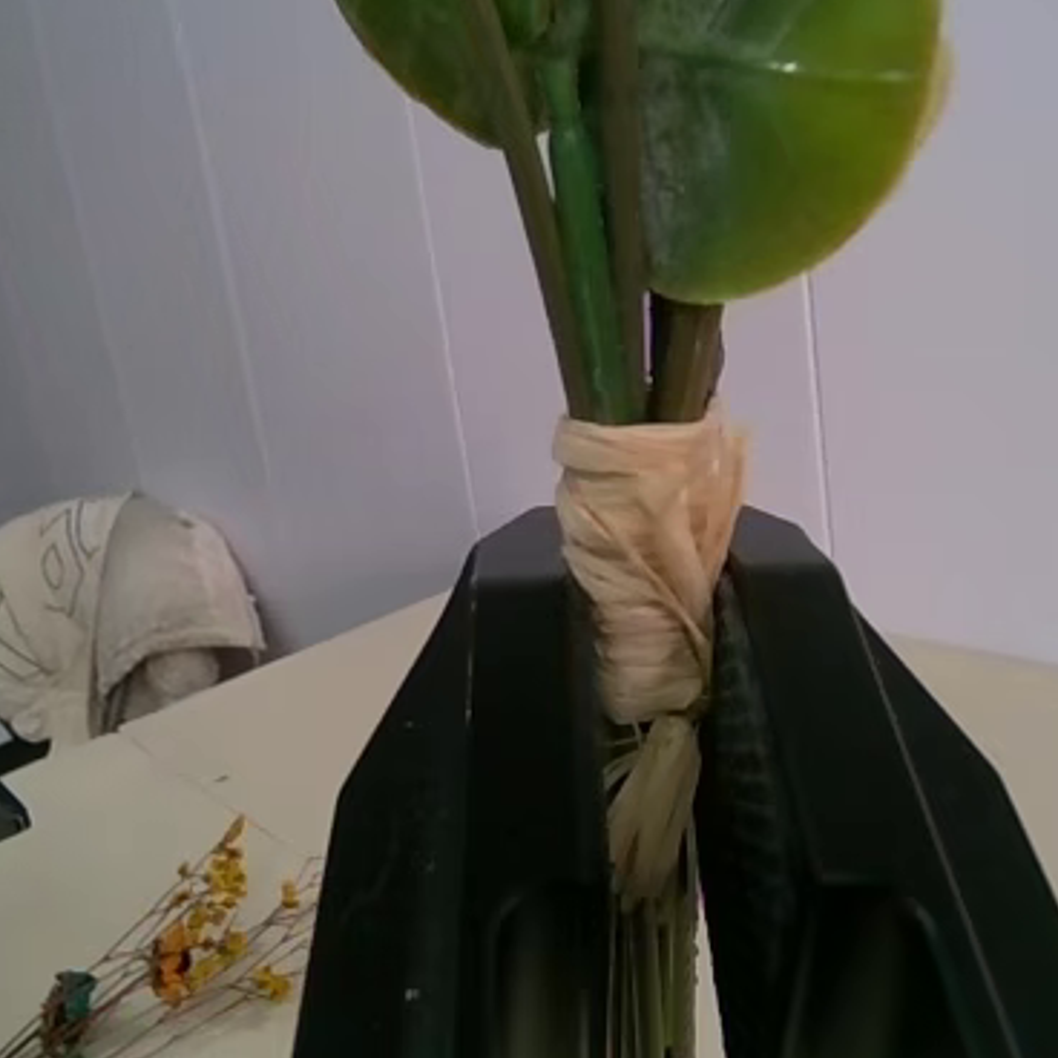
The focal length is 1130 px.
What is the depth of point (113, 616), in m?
1.290
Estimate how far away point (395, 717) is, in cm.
6.6
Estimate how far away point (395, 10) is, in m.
0.074
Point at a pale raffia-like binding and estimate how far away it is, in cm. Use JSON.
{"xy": [651, 495], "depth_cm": 7.3}
